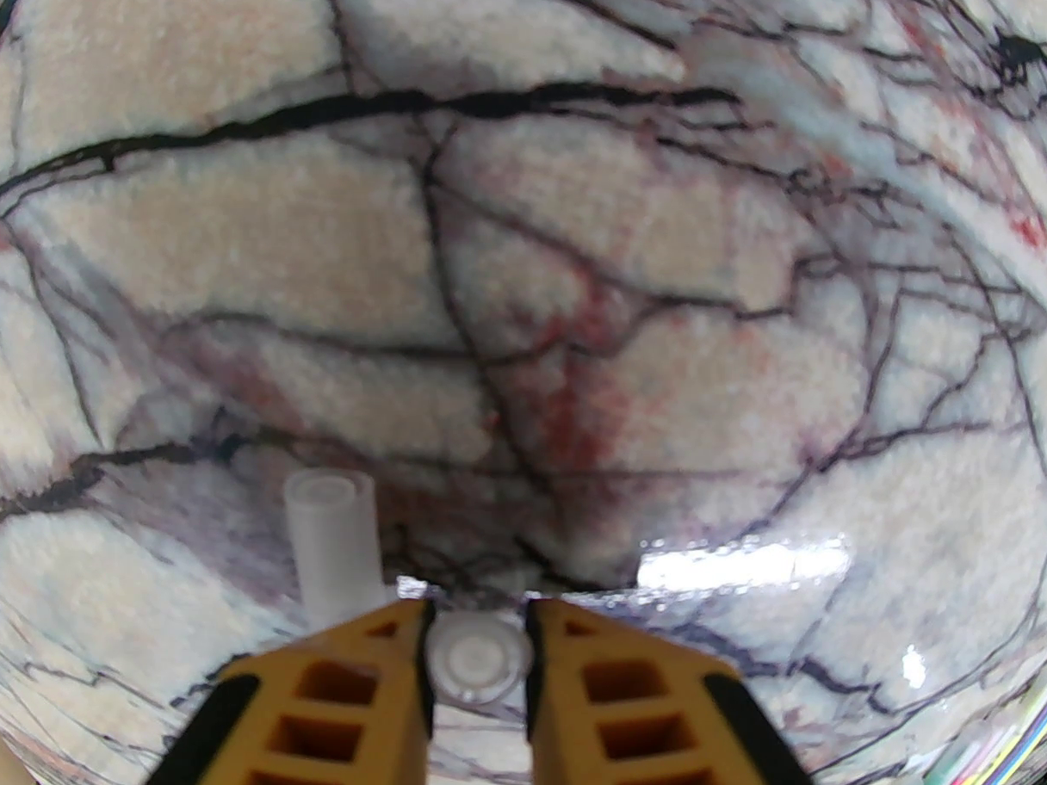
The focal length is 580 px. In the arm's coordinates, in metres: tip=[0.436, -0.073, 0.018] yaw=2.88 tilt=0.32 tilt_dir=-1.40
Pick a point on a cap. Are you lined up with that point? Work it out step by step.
Cap: pixel (477, 659)
Going straight down, the gripper lands at: (457, 576)
Gap right in the picture ≈ 0.007 m
Gap up in the picture ≈ 0.005 m (as if seen from straight overhead; perspective puts the point's pixel below the landing spot)
Picture right, in the arm's axes = (cos(yaw), sin(yaw)) = (cos(2.88), sin(2.88)) = (-0.966, 0.259)
Picture up, in the arm's axes = (-sin(yaw), cos(yaw)) = (-0.259, -0.966)
Move = gap right × picture right + gap up × picture up = 0.007 × (-0.966, 0.259) + 0.005 × (-0.259, -0.966) = (-0.008, -0.003) m
Goal = tip + move = (0.436, -0.073) + (-0.008, -0.003) = (0.428, -0.076) m
Distance to move = √((-0.008)² + (-0.003)²) = 0.009 m
Lined up (within 0.02 m)? 0.009 < 0.02, so yes
